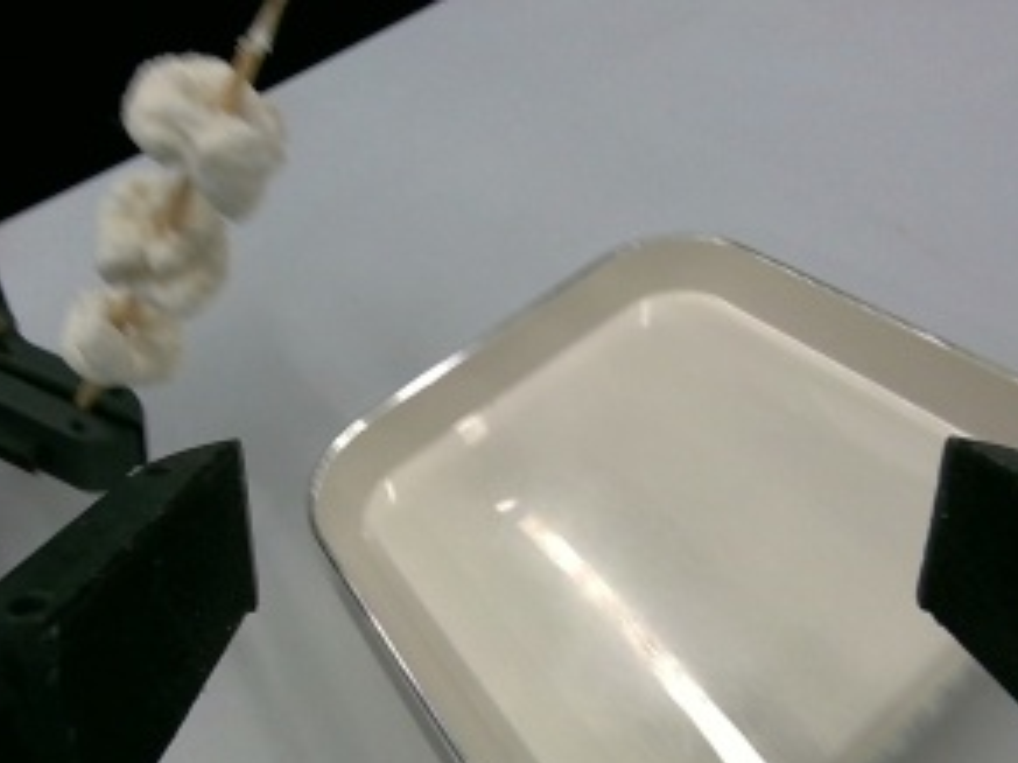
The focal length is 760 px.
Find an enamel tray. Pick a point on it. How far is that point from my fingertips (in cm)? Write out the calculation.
Where the fingertips would meet: at (576, 463), depth ≈ 11.2 cm
Enamel tray: at (624, 509), depth ≈ 19.7 cm
Forward = object depth − fingertip depth = 19.7 − 11.2 = 8.5 cm
Right of the fingertips ≈ 1.9 cm
Down from the fingertips ≈ 1.7 cm
Distance = √(forward² + right² + down²) = √(8.5² + 1.9² + 1.7²) = 8.9 cm
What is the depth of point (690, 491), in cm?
19.5
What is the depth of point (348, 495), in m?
0.214
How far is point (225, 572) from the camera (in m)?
0.086
